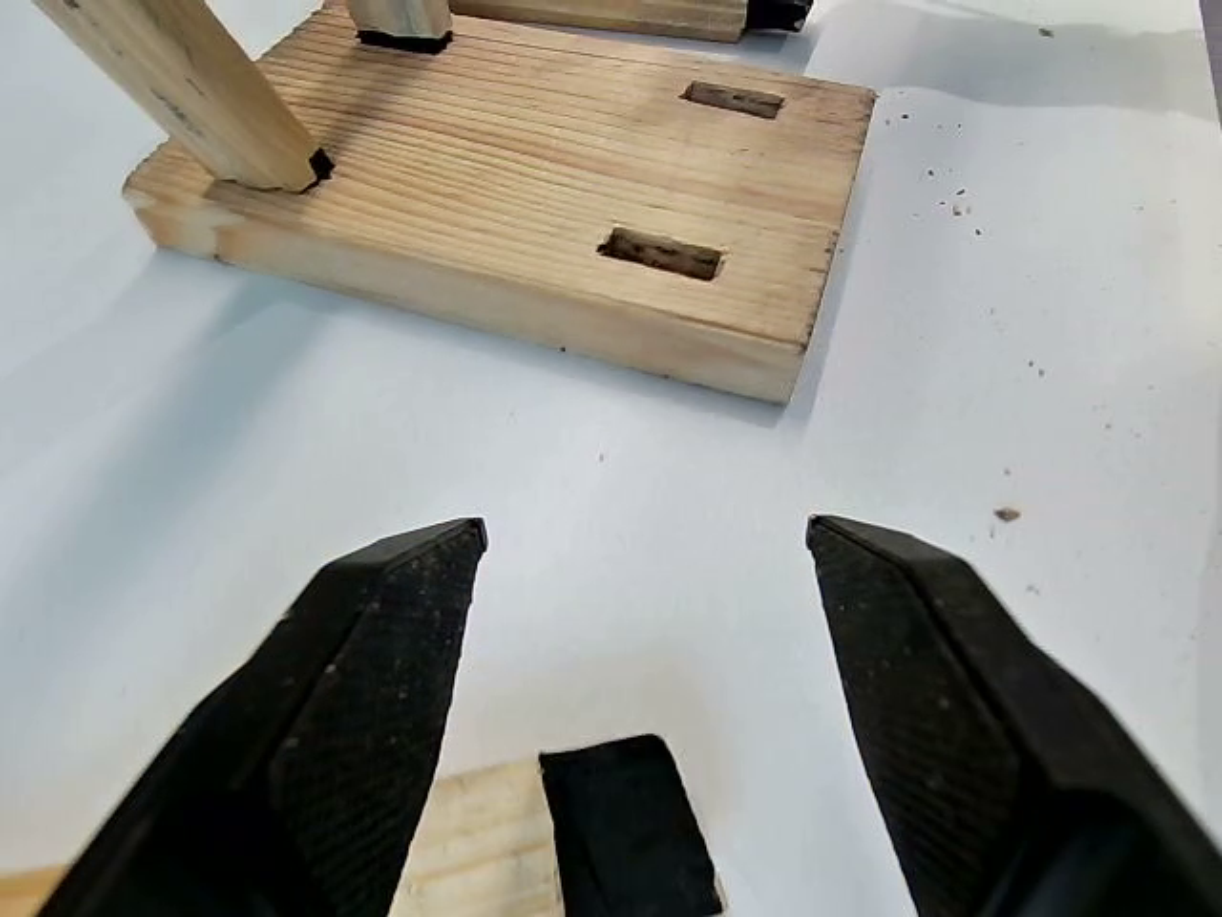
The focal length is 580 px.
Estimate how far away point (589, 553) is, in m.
0.163
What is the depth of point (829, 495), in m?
0.172
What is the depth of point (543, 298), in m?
0.181
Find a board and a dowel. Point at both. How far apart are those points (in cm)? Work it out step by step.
Board: pixel (548, 190), depth ≈ 20.3 cm
Dowel: pixel (163, 48), depth ≈ 14.4 cm
Offset in the image plane ≈ 9.1 cm
Depth offset = 20.3 − 14.4 = 5.9 cm
Distance = √(offset in the image plane² + depth offset²) = √(9.1² + 5.9²) = 10.8 cm
